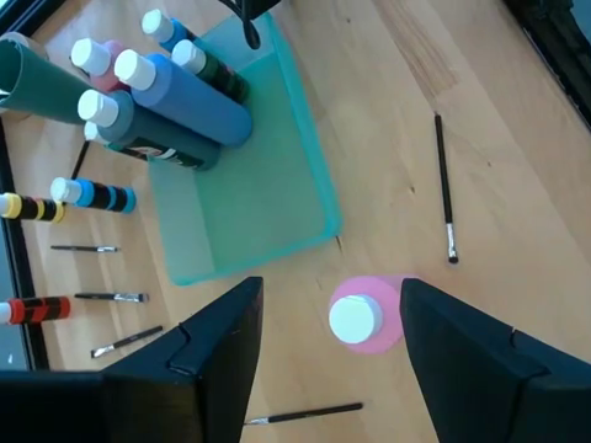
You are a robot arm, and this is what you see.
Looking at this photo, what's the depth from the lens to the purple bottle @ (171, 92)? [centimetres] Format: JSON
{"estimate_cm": 35.5}
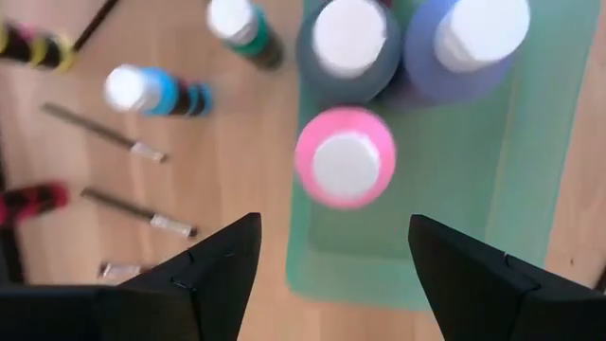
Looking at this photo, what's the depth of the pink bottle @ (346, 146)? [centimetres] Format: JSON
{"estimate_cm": 12.2}
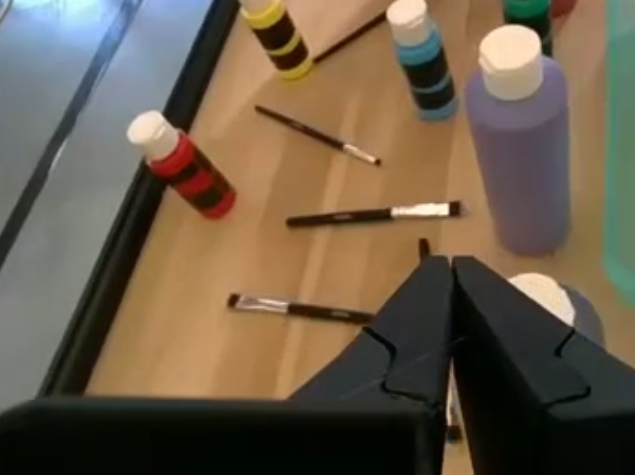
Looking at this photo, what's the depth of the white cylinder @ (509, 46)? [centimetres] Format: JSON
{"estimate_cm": 26.1}
